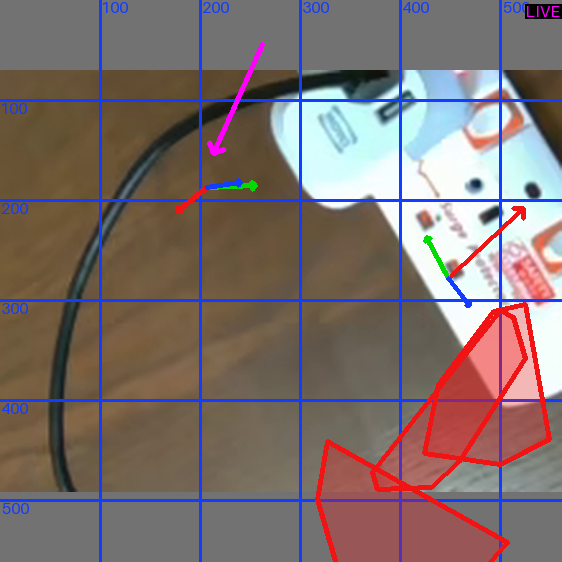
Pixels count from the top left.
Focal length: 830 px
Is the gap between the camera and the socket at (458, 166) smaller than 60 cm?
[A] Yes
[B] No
[A]
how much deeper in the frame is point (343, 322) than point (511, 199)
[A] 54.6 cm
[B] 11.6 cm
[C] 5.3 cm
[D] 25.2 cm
[C]
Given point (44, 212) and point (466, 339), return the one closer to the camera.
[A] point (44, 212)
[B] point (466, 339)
[B]
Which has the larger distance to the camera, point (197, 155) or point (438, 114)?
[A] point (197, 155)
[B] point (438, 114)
[A]
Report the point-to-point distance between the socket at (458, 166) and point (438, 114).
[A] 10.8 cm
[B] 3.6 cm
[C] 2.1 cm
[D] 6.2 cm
[B]
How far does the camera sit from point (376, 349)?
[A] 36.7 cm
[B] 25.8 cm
[A]
